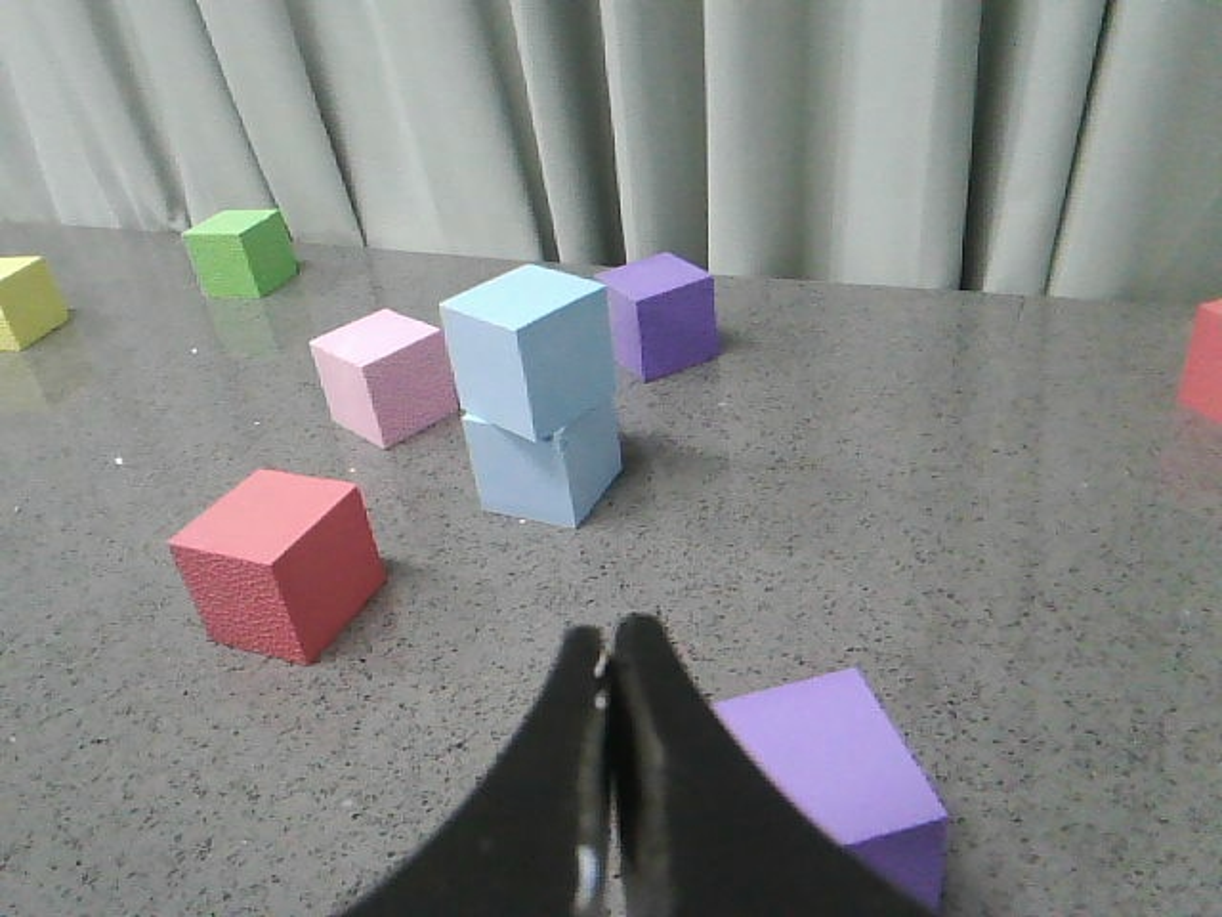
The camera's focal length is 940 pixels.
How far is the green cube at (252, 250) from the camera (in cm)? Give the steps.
Real span ≈ 8.3 cm
Edges: (196, 269), (288, 238)
Apparent span = √((288 - 196)² + (269 - 238)²) = 97 px
Depth = focal length × real span / apparent span = 940 × 8.3 / 97 = 80.4 cm
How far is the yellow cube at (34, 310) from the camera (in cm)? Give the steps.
Real span ≈ 7.1 cm
Edges: (34, 256), (34, 341)
Apparent span = 341 - 256 = 85 px
Depth = focal length × real span / apparent span = 940 × 7.1 / 85 = 78.5 cm
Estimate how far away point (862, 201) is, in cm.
70.5
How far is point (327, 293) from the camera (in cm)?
83.1
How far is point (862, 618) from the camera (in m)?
0.420
